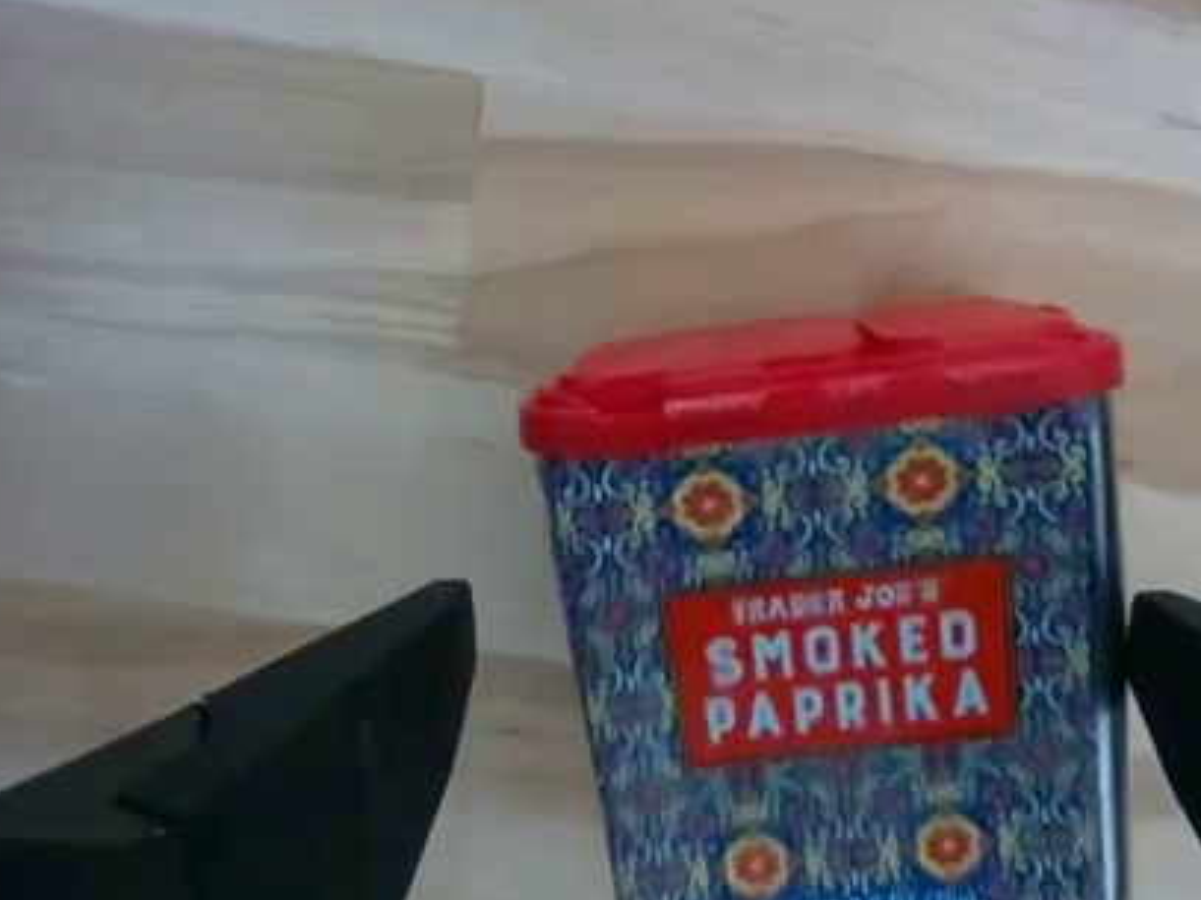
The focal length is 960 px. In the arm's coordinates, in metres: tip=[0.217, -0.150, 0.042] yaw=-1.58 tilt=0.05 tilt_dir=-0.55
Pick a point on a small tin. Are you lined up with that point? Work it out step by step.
Small tin: at (830, 479)
Going straight down, the gripper lands at: (805, 624)
Error right in the image ≈ 0.002 m
Error up in the image ≈ 0.018 m
Image right, in the arm's axes = (cos(yaw), sin(yaw)) = (cos(-1.58), sin(-1.58)) = (-0.009, -1.000)
Image up, in the arm's axes = (-sin(yaw), cos(yaw)) = (1.000, -0.009)
Move = error right × image right + error up × image up = 0.002 × (-0.009, -1.000) + 0.018 × (1.000, -0.009) = (0.018, -0.002) m
Goal = tip + move = (0.217, -0.150) + (0.018, -0.002) = (0.235, -0.152) m
Length of the move = √(0.018² + (-0.002)²) = 0.018 m
Lined up (within 0.02 m)? 0.018 < 0.02, so yes
